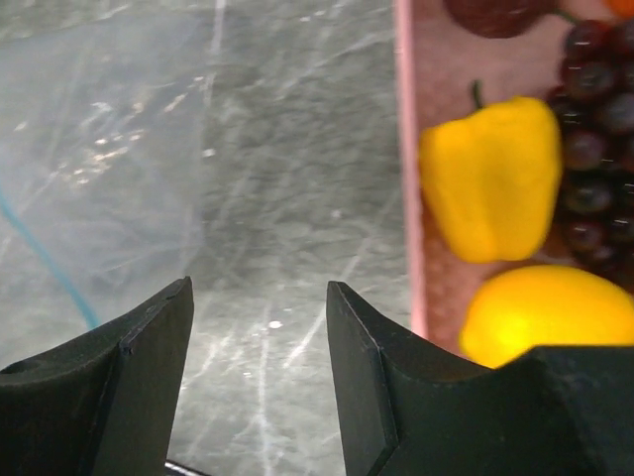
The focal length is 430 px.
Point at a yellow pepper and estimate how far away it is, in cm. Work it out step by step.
Position in the image: (491, 164)
Edge pixels: (490, 105), (490, 261)
Span in pixels = 261 - 105 = 156 px
True span ~ 8.5 cm
Distance from the camera = focal length * true span / span in pixels = 430 * 8.5 / 156 = 23.4 cm
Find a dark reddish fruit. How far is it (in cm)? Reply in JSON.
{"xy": [584, 45], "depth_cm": 21.8}
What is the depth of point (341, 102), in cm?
30.7
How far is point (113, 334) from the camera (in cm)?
9.3
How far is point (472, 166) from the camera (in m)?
0.224
